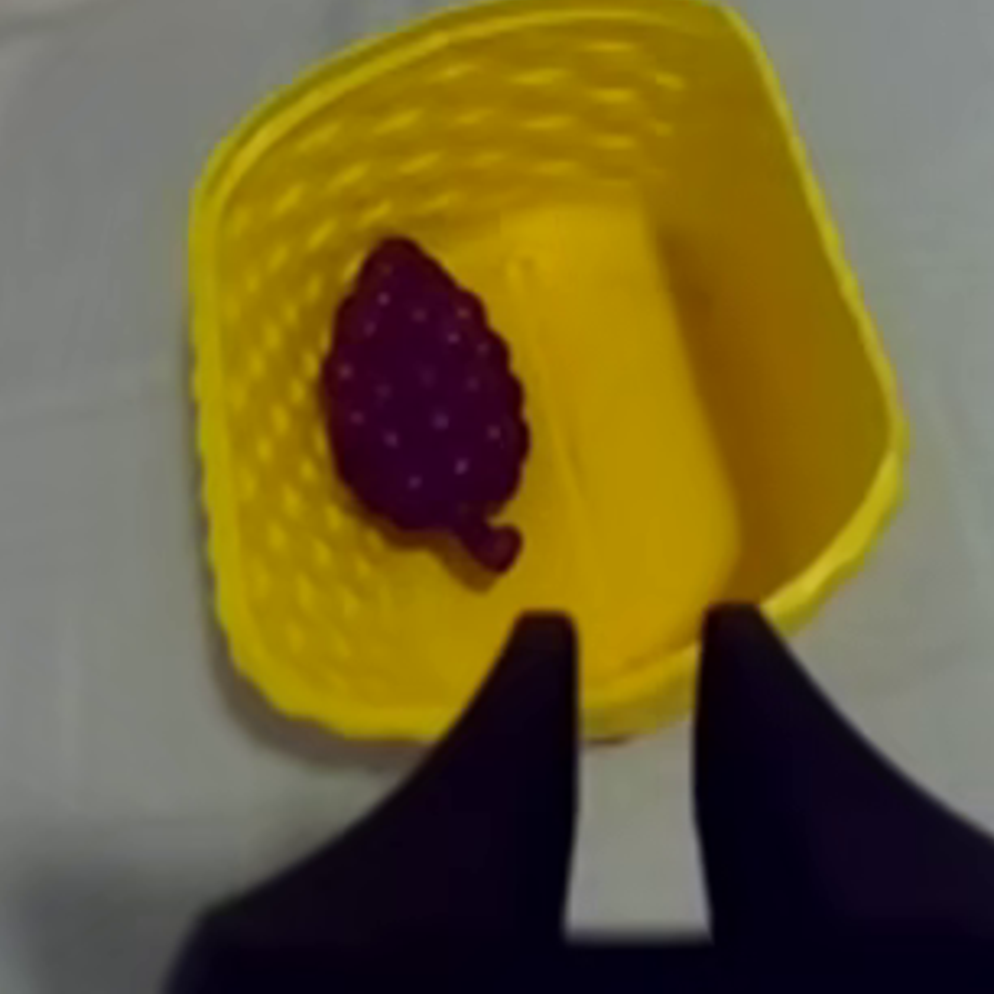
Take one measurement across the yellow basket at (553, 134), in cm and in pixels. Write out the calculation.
True size ≈ 19.8 cm
Opposite edges: (200, 405), (871, 330)
Apparent size = √((871 − 200)² + (405 − 330)²) = 675 px
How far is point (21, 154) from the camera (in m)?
0.571
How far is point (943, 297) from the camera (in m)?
0.459
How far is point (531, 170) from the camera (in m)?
0.475
